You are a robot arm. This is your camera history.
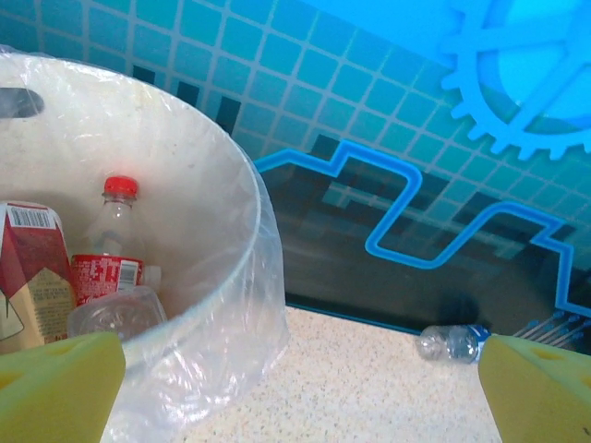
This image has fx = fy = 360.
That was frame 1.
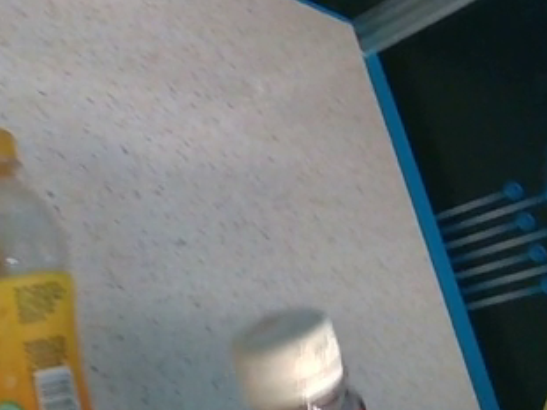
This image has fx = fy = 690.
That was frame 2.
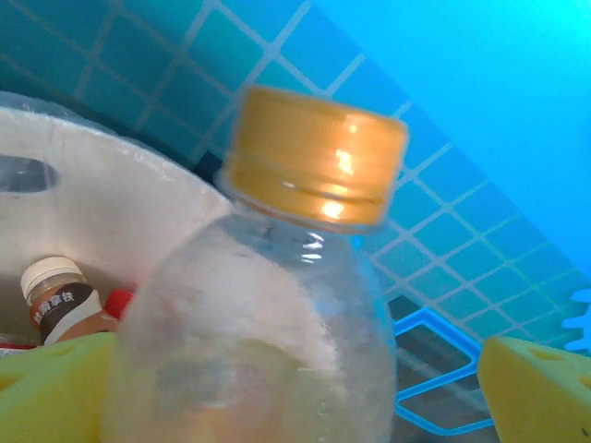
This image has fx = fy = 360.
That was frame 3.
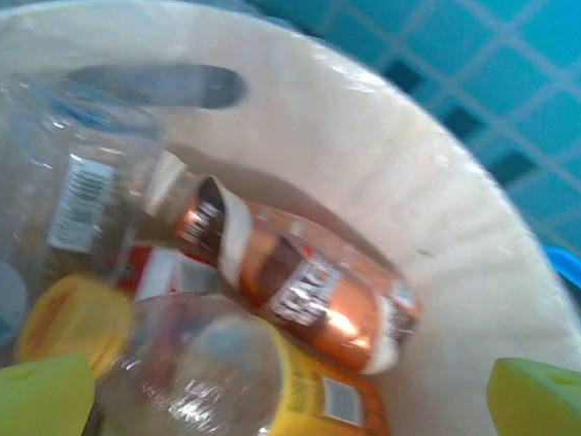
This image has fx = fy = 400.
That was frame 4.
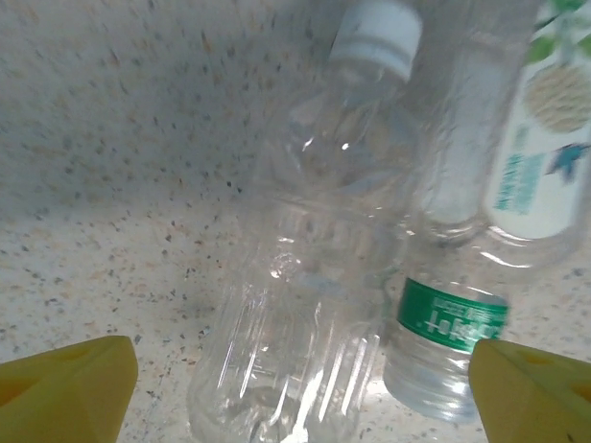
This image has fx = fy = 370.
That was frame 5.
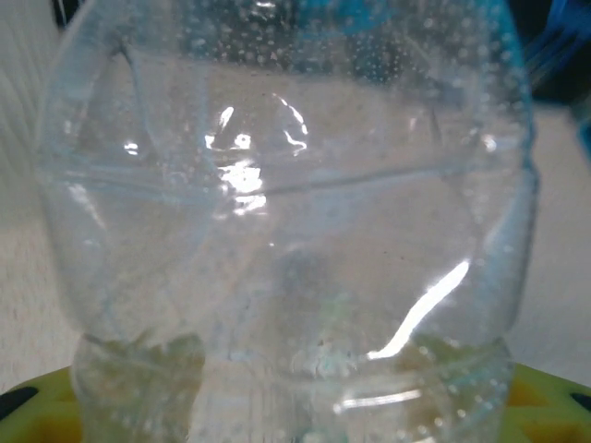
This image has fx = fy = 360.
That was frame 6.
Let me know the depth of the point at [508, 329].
43.4 cm
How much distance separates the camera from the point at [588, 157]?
67.9 cm
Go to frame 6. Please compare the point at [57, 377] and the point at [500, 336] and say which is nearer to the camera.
The point at [57, 377]
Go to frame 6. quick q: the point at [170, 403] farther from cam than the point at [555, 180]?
No
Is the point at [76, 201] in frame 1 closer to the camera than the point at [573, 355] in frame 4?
No
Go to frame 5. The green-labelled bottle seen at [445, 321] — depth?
13.3 cm
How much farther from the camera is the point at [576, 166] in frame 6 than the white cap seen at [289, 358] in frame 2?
45.1 cm
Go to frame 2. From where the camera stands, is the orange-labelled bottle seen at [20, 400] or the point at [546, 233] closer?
The orange-labelled bottle seen at [20, 400]
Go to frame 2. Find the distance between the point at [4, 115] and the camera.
39.1 cm
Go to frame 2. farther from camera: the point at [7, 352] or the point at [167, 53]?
The point at [167, 53]
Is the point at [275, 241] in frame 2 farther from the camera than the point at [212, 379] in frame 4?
Yes
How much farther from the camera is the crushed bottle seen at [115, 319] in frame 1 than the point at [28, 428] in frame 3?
16.8 cm
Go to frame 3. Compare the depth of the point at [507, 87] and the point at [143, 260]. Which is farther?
The point at [143, 260]
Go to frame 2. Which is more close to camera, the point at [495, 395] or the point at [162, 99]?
The point at [162, 99]
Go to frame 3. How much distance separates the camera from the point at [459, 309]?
30.6 cm
